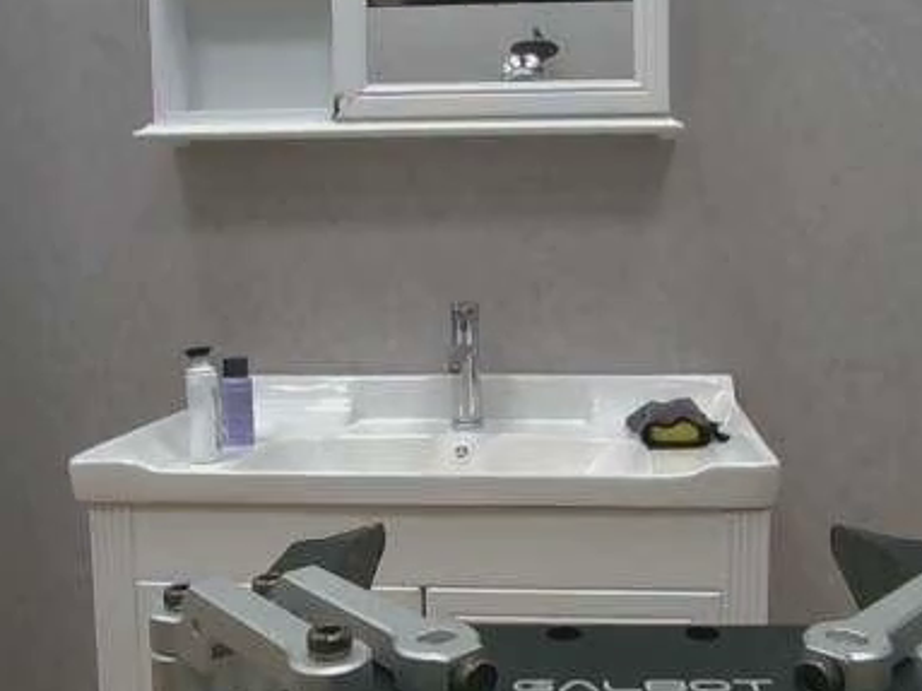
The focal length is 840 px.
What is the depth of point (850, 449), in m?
1.291
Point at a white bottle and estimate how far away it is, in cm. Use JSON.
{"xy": [203, 446], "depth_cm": 105.5}
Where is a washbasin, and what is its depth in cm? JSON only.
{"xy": [343, 439], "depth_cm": 121.1}
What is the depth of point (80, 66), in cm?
129.2
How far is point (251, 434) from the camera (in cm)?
116.1
